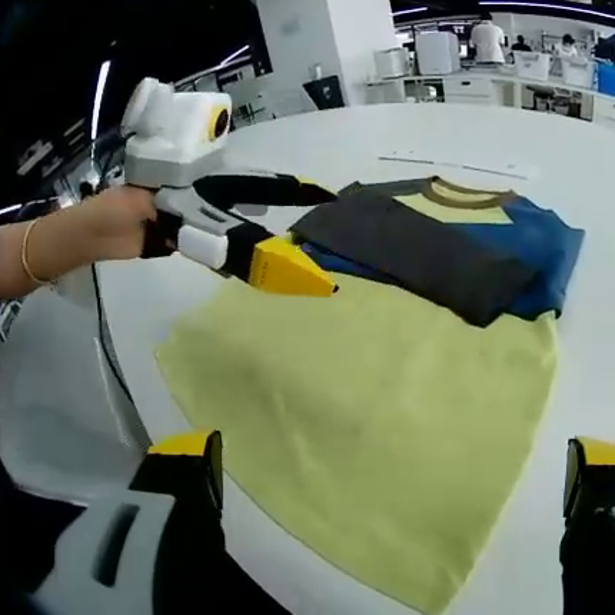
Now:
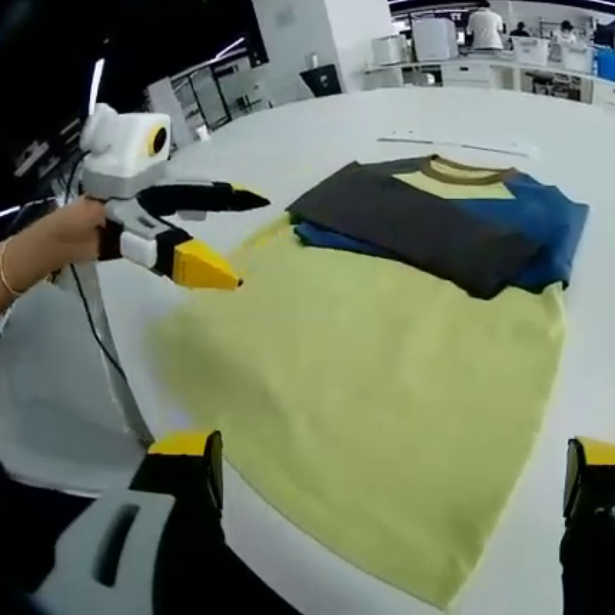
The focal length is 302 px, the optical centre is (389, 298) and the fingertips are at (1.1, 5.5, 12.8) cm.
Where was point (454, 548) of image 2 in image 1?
[445, 562]
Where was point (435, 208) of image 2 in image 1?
[434, 232]
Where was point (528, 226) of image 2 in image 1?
[525, 252]
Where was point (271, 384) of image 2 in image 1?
[272, 401]
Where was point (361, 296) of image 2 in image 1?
[360, 321]
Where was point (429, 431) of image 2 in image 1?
[425, 452]
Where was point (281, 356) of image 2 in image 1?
[283, 376]
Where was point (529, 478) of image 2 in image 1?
[520, 496]
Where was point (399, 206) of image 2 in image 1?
[399, 230]
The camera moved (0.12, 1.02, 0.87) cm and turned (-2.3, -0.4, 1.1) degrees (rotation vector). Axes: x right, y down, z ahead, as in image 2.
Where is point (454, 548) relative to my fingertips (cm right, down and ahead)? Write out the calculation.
In image 1: (445, 562)
Lens distortion: too large to triangulate
Depth ~ 11.6 cm
Right of the camera ~ 3.4 cm
Down from the camera ~ 13.2 cm
From the fingertips = (right, down, depth) - fingertips = (3.4, 13.2, 11.6) - (1.1, 5.5, 12.8) = (2.3, 7.7, -1.2) cm
Between the fingers? no
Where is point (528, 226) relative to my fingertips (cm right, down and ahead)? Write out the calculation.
In image 1: (525, 252)
Lens distortion: too large to triangulate
Depth ~ 26.8 cm
Right of the camera ~ 13.6 cm
Down from the camera ~ -7.0 cm
From the fingertips = (right, down, depth) - fingertips = (13.6, -7.0, 26.8) - (1.1, 5.5, 12.8) = (12.5, -12.5, 14.0) cm
Between the fingers? no
